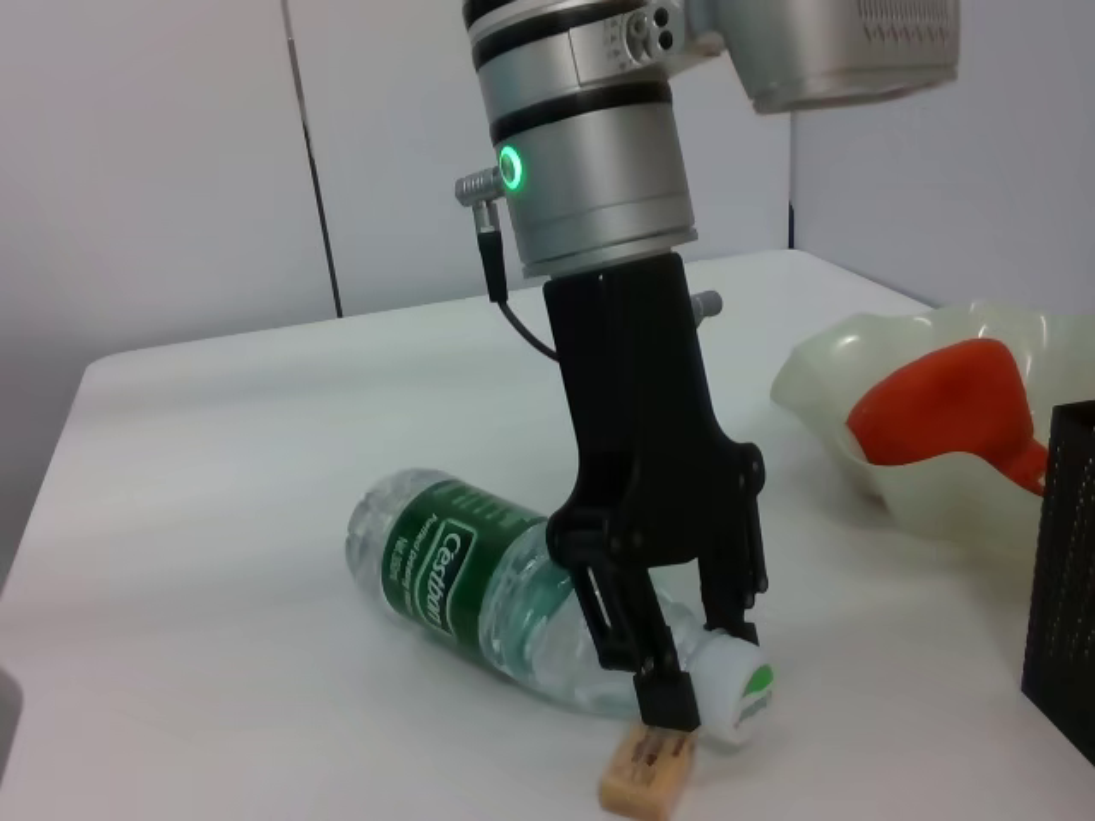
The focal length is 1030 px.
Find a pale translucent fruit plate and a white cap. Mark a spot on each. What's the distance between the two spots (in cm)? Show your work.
Pale translucent fruit plate: at (952, 496), depth: about 43.1 cm
White cap: at (731, 674), depth: about 33.3 cm
Offset across the image: about 11.8 cm
Depth offset = 43.1 - 33.3 = 9.8 cm
Total distance = sqrt(offset across the image^2 + depth offset^2) = sqrt(11.8^2 + 9.8^2) = 15.3 cm
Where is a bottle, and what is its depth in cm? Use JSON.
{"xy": [450, 556], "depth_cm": 37.9}
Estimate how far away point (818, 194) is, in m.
0.884
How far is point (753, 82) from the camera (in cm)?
25.9
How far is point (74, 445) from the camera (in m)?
0.642
